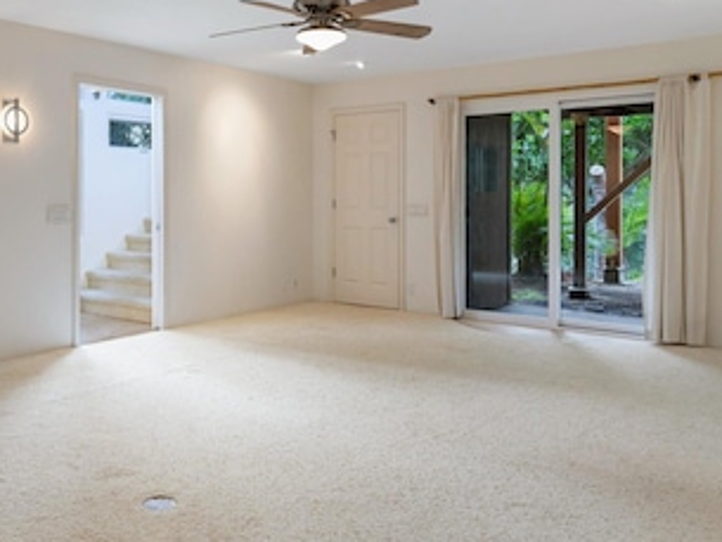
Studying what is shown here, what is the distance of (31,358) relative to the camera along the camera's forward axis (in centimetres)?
537

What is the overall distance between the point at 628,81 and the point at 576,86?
431 mm

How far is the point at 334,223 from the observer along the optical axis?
877cm

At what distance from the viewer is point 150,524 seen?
2.75m

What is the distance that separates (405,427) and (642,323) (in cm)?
396

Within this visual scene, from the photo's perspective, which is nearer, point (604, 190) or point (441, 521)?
point (441, 521)

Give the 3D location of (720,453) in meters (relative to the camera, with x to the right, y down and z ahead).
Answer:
(1.67, 0.87, 4.05)

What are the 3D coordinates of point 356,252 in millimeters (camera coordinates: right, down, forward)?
(-95, -214, 8626)

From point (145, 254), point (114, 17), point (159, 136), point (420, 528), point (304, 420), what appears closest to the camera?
point (420, 528)

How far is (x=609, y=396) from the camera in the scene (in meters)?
5.06

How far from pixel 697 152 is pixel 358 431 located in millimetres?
4229

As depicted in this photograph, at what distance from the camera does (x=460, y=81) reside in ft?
25.7

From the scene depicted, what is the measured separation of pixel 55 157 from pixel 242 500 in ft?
12.1

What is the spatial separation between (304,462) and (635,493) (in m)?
1.38

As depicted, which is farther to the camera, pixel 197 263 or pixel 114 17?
pixel 197 263

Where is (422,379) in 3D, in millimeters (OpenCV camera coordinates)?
(378, 732, 5250)

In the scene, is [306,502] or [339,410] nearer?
[306,502]

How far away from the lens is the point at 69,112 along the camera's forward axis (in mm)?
5689

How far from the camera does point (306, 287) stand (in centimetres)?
887

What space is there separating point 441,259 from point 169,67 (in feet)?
10.9

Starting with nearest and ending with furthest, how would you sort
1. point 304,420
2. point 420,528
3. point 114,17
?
1. point 420,528
2. point 304,420
3. point 114,17

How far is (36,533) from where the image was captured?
2584 millimetres

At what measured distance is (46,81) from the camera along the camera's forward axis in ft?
18.0
